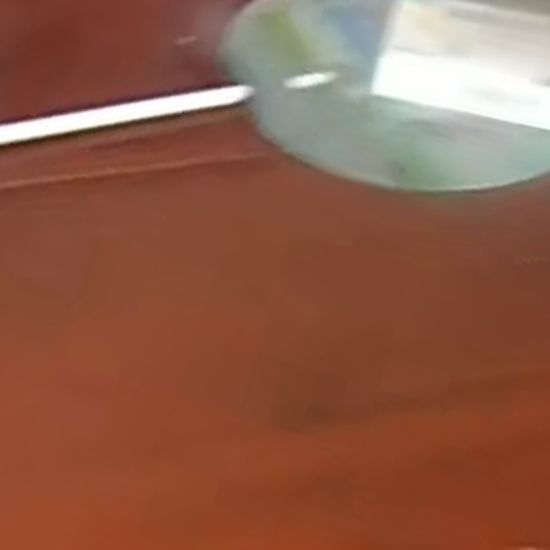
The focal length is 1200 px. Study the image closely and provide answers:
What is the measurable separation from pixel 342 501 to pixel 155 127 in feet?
0.653

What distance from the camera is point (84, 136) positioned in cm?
49.7

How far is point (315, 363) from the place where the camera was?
1.348ft

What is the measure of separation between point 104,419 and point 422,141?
0.628ft

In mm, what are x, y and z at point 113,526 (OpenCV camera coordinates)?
(-48, 74, 363)

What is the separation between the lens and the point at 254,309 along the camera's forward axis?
0.424 metres

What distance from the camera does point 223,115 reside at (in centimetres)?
51.5

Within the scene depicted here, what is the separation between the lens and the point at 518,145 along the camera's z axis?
50.5cm

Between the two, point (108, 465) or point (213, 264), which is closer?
point (108, 465)

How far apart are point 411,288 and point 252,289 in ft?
0.187

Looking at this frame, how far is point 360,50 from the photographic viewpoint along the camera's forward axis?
55.0 centimetres

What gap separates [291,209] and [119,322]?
0.282ft

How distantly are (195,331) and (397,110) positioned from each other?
0.156 meters

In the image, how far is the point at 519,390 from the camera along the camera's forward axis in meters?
0.408

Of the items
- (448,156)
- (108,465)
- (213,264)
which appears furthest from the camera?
(448,156)

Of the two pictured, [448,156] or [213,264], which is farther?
[448,156]

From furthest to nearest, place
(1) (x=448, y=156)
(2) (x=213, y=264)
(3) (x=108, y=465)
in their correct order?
(1) (x=448, y=156), (2) (x=213, y=264), (3) (x=108, y=465)

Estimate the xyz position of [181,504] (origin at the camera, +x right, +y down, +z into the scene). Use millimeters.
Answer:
(-28, 68, 370)

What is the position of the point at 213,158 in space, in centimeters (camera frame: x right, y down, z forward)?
(-2.5, -4.7, 48.7)

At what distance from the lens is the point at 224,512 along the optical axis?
368mm

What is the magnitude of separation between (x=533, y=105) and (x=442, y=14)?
0.064 meters

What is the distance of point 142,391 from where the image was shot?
0.397 meters
